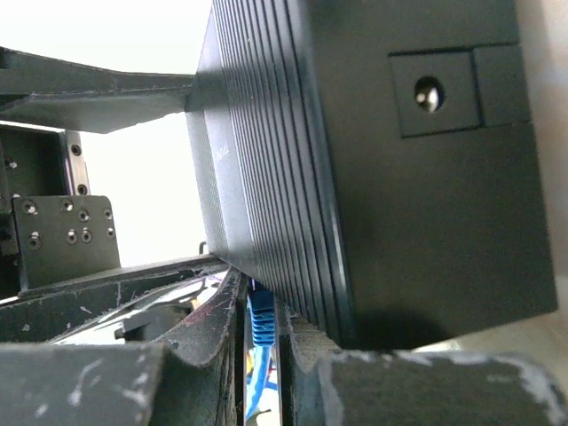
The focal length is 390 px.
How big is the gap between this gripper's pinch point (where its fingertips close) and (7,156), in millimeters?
125

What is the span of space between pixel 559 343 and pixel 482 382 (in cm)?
4.1

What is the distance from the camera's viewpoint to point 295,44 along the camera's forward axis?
0.058 meters

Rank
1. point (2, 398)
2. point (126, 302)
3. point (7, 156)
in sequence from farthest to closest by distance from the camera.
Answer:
1. point (7, 156)
2. point (126, 302)
3. point (2, 398)

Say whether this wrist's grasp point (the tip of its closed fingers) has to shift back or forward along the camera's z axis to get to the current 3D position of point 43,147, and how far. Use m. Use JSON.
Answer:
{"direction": "forward", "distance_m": 0.032}

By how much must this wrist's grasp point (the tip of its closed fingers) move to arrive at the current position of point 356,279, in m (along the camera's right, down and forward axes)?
(0.018, -0.012, -0.091)

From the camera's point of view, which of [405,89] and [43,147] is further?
[43,147]

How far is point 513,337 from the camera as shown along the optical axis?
2.82 inches

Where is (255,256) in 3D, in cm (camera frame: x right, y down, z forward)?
(-0.8, 1.2, 11.0)

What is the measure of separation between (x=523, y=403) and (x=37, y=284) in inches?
6.80

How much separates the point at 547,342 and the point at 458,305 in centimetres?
2.0

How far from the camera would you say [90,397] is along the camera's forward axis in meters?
0.031

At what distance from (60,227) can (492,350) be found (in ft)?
0.554

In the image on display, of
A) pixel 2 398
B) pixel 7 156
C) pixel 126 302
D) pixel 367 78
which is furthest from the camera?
pixel 7 156

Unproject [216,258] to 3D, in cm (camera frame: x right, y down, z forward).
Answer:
(-2.9, 2.0, 16.3)

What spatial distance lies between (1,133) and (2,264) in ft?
0.188

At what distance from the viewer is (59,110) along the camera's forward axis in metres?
0.148

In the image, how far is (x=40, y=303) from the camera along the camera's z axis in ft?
0.420

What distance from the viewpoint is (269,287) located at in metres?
0.102

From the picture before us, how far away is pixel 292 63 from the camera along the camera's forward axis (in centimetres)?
6.1

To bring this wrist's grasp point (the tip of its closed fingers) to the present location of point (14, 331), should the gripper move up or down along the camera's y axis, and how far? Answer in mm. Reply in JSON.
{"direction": "down", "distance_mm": 18}

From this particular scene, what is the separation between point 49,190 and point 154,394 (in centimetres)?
18.3

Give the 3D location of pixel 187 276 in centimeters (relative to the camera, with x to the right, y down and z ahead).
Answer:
(-3.7, 2.5, 14.8)

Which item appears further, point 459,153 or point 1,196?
point 1,196

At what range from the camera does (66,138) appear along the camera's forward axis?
0.604 feet

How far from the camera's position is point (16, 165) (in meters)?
0.168

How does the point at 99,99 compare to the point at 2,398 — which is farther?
the point at 99,99
